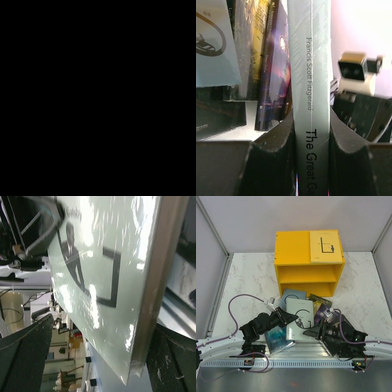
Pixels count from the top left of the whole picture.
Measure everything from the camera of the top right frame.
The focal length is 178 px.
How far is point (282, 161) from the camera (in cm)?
6.8
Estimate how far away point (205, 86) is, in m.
0.156
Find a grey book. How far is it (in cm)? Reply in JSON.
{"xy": [311, 69], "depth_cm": 7.9}
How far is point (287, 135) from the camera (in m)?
0.089
